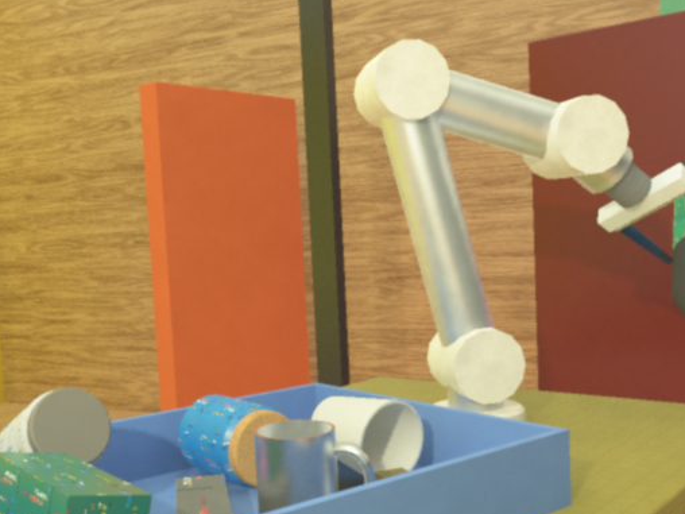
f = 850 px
[request] Tell me how far into the scene pixel (463, 80) sits, measured from the camera.
[reply] 107 cm
[request] Does the cup at (383, 433) appear deeper in the image than the jar at (60, 426)? Yes or no?
[reply] yes
[request] farther from camera: pixel (306, 390) or pixel (637, 53)?
[reply] pixel (637, 53)
[request] The cup at (383, 433) from the jar at (60, 426), distance?
[reply] 36 cm
